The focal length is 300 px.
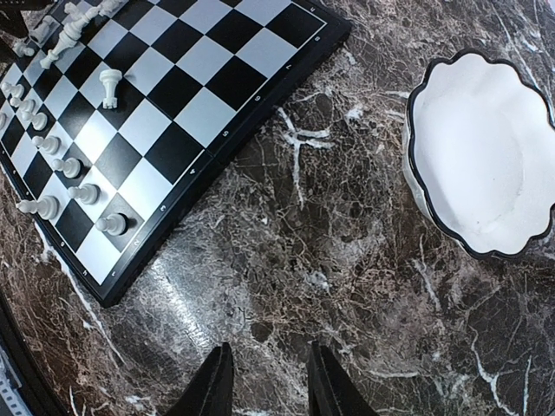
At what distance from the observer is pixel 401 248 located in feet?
0.64

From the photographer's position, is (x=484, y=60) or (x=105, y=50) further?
(x=105, y=50)

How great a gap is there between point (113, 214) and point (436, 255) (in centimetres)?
23.4

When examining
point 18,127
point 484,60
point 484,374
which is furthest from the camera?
point 18,127

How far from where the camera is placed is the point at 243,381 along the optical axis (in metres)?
0.20

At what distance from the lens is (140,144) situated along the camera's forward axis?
0.19 metres

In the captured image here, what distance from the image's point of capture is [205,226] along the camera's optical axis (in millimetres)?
205

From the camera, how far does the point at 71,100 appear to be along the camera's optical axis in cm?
20.0

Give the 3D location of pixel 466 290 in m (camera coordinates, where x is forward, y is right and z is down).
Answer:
(0.189, 0.153, 0.063)

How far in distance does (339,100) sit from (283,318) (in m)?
0.16

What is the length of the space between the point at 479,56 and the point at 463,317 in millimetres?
193

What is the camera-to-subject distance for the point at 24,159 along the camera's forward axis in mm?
202

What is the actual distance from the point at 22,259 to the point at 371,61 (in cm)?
35.8

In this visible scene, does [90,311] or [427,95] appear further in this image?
[90,311]

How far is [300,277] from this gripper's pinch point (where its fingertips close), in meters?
0.11

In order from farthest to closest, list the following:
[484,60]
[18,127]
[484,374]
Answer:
[18,127] → [484,374] → [484,60]

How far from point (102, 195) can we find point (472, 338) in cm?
30.9

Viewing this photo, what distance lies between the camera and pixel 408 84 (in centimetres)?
19.7

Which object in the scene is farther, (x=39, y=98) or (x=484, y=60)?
(x=39, y=98)

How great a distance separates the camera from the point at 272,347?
0.654ft

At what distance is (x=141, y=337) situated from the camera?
0.21m

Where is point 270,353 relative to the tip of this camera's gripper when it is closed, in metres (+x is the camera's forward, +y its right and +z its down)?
(0.106, 0.000, 0.053)

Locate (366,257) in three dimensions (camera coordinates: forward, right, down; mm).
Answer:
(196, 67, 34)

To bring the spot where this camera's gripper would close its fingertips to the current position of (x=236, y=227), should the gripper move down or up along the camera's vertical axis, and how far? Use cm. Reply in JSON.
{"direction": "up", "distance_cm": 3.9}

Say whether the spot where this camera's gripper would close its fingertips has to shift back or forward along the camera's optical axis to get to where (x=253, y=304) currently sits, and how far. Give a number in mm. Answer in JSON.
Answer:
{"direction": "forward", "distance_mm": 108}

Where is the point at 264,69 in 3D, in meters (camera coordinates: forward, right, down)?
(0.189, -0.004, -0.095)

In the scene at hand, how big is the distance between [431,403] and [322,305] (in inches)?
5.49
